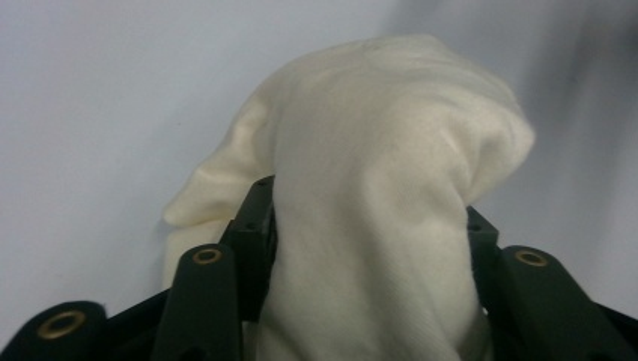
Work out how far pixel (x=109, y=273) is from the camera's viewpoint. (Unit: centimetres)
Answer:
Close to 12.3 cm.
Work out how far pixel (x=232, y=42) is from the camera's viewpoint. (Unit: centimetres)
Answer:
Close to 16.7 cm.
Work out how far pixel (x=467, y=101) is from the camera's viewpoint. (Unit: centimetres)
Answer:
Close to 7.3 cm.
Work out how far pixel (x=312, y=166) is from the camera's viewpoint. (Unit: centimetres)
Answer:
Close to 7.8 cm.
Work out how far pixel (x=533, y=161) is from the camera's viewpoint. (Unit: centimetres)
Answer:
Close to 14.3 cm.
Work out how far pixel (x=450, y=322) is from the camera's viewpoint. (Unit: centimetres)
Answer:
Close to 6.7 cm.
